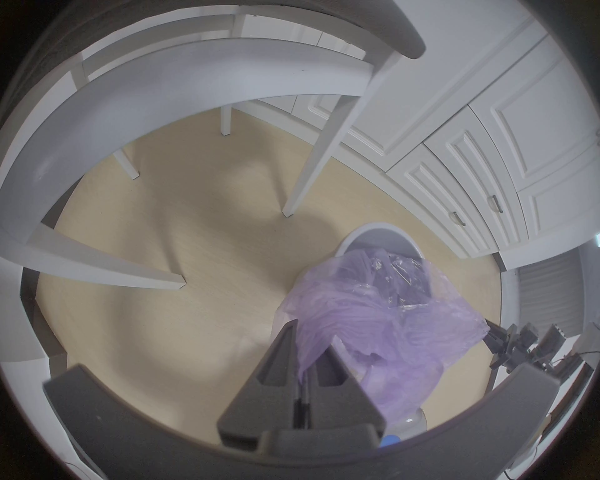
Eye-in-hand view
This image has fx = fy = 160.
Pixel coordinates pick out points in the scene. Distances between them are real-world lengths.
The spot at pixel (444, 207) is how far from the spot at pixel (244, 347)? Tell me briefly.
Best guess: 85 cm.
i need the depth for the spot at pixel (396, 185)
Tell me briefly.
It's roughly 57 cm from the lens.
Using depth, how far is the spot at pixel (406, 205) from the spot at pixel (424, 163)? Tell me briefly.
Estimated: 23 cm.
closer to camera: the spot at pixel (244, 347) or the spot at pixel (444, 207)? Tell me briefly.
The spot at pixel (244, 347) is nearer.
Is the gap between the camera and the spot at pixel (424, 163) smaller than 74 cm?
yes
